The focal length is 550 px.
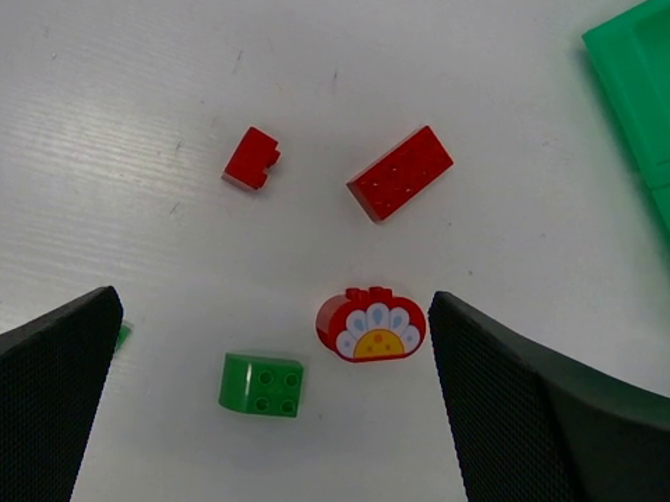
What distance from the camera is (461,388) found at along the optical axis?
126 mm

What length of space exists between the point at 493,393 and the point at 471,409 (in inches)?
0.58

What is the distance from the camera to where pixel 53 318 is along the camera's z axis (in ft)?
0.376

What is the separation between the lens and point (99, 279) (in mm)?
320

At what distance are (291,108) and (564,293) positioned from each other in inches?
9.34

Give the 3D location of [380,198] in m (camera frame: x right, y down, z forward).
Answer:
(0.028, -0.033, 0.349)

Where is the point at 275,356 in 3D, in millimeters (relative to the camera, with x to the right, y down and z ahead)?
(-38, 67, 351)

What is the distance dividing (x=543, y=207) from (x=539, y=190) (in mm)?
12

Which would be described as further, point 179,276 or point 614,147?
point 614,147

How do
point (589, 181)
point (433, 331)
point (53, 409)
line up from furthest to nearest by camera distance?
point (589, 181) → point (433, 331) → point (53, 409)

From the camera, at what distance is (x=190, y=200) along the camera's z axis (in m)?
0.334

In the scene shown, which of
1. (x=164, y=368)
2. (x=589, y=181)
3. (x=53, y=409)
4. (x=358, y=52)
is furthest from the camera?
(x=589, y=181)

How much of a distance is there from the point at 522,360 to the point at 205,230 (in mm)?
266

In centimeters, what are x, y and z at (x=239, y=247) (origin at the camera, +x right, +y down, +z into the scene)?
(-6.1, -0.2, 34.3)

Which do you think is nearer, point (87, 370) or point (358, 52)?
point (87, 370)

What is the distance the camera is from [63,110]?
12.26 inches

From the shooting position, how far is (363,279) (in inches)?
14.42

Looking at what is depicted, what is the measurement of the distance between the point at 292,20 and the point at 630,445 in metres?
0.337

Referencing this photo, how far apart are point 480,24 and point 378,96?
0.307ft

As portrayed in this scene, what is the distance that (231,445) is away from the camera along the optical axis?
34.5 cm

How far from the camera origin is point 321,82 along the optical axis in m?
0.354

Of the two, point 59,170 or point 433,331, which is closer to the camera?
point 433,331

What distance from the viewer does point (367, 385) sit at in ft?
1.211
